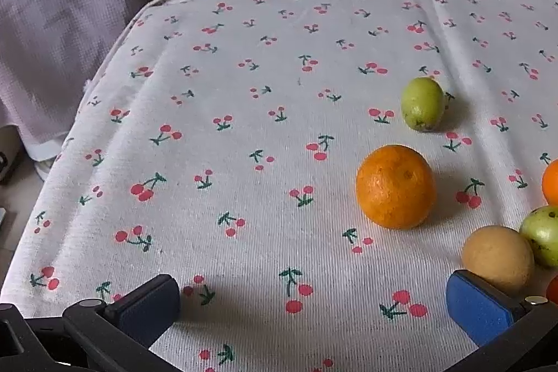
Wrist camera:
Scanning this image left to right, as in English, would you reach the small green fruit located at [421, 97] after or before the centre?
after
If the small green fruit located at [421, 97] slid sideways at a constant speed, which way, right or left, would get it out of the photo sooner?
right
